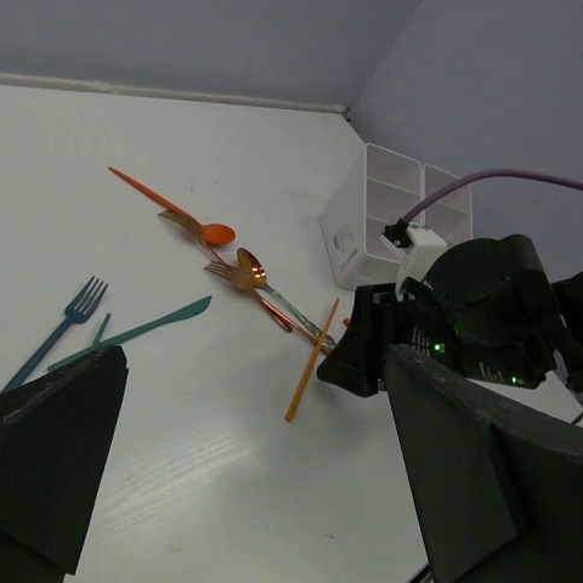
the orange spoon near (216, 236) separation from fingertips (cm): 43
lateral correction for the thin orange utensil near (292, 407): right
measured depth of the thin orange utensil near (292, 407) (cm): 48
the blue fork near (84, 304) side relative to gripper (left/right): left
